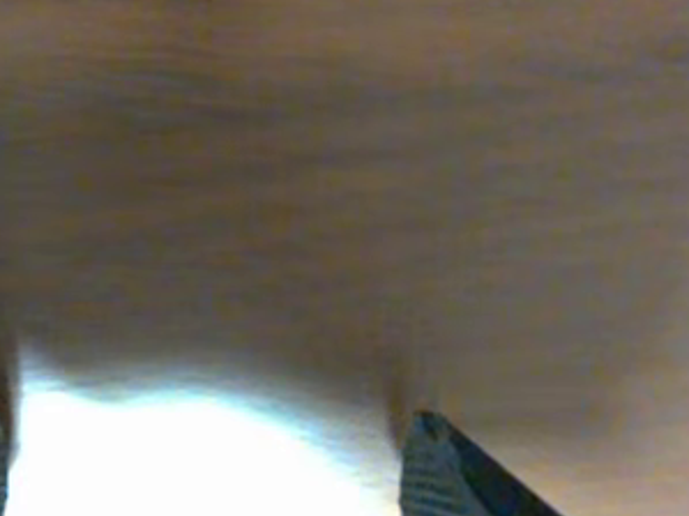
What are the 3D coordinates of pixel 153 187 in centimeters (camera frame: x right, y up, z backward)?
(-2.3, 0.9, -8.9)

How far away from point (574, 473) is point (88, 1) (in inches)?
3.58

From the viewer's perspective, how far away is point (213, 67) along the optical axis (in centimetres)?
8.7

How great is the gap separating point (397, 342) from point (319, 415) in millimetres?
14

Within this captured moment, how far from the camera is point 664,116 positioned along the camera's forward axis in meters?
0.100

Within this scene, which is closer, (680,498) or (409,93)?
(409,93)

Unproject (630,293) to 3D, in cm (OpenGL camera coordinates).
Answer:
(3.7, -0.4, -10.7)

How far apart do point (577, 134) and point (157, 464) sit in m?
0.069

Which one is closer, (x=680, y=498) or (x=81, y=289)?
(x=81, y=289)

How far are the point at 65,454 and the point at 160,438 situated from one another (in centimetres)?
1.3

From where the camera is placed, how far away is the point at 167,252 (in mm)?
92

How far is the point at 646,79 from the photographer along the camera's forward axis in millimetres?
98

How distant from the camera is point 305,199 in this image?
94 millimetres

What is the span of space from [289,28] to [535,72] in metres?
0.031

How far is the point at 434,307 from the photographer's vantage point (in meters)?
0.102

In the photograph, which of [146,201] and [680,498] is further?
[680,498]

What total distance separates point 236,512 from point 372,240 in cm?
4.3

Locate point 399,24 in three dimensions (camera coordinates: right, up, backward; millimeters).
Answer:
(6, 28, -90)

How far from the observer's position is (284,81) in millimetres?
89

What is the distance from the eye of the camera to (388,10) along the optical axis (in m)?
0.089

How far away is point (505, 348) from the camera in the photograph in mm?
106
